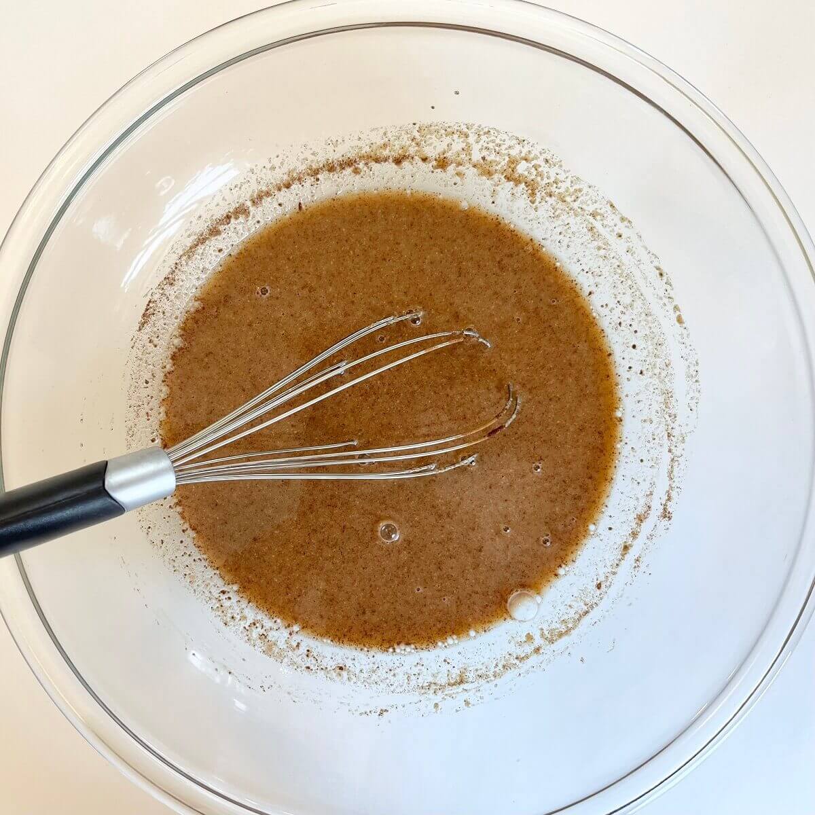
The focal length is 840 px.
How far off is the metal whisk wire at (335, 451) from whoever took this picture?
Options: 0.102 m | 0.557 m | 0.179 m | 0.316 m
0.316 m
